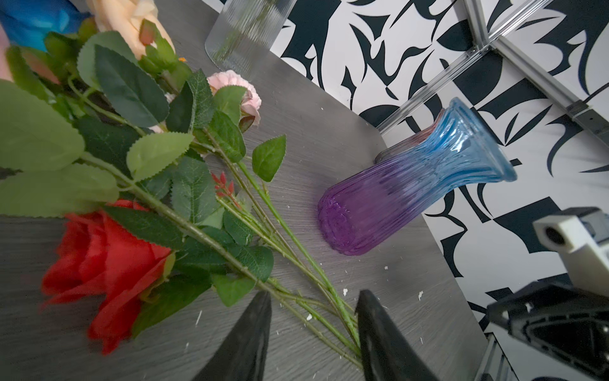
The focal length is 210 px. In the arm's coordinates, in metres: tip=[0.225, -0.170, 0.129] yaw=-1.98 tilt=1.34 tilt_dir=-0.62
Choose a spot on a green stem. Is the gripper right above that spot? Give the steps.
Green stem: pixel (345, 319)
Going straight down, the gripper lands at: (202, 349)
Offset right in the image ≈ 0.135 m
Offset up in the image ≈ 0.035 m
Image right, in the arm's axes = (cos(yaw), sin(yaw)) = (cos(-1.98), sin(-1.98)) = (-0.398, -0.917)
Image up, in the arm's axes = (-sin(yaw), cos(yaw)) = (0.917, -0.398)
Move = offset right · image right + offset up · image up = 0.135 · (-0.398, -0.917) + 0.035 · (0.917, -0.398) = (-0.022, -0.138) m
Goal = tip + move = (0.225, -0.170) + (-0.022, -0.138) = (0.203, -0.308) m
Length of the move = √((-0.022)² + (-0.138)²) = 0.140 m
Lined up (within 0.02 m)? 0.140 ≥ 0.02, so no
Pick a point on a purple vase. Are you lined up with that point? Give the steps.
Purple vase: pixel (366, 207)
Going straight down, the gripper lands at: (202, 349)
Offset right in the image ≈ 0.131 m
Offset up in the image ≈ 0.143 m
Image right, in the arm's axes = (cos(yaw), sin(yaw)) = (cos(-1.98), sin(-1.98)) = (-0.398, -0.917)
Image up, in the arm's axes = (-sin(yaw), cos(yaw)) = (0.917, -0.398)
Move = offset right · image right + offset up · image up = 0.131 · (-0.398, -0.917) + 0.143 · (0.917, -0.398) = (0.079, -0.177) m
Goal = tip + move = (0.225, -0.170) + (0.079, -0.177) = (0.304, -0.347) m
Length of the move = √(0.079² + (-0.177)²) = 0.194 m
Lined up (within 0.02 m)? 0.194 ≥ 0.02, so no
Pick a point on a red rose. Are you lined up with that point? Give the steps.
Red rose: pixel (111, 264)
Going straight down, the gripper lands at: (202, 349)
Offset right in the image ≈ -0.075 m
Offset up in the image ≈ 0.018 m
Image right, in the arm's axes = (cos(yaw), sin(yaw)) = (cos(-1.98), sin(-1.98)) = (-0.398, -0.917)
Image up, in the arm's axes = (-sin(yaw), cos(yaw)) = (0.917, -0.398)
Move = offset right · image right + offset up · image up = -0.075 · (-0.398, -0.917) + 0.018 · (0.917, -0.398) = (0.046, 0.062) m
Goal = tip + move = (0.225, -0.170) + (0.046, 0.062) = (0.271, -0.108) m
Length of the move = √(0.046² + 0.062²) = 0.077 m
Lined up (within 0.02 m)? 0.077 ≥ 0.02, so no
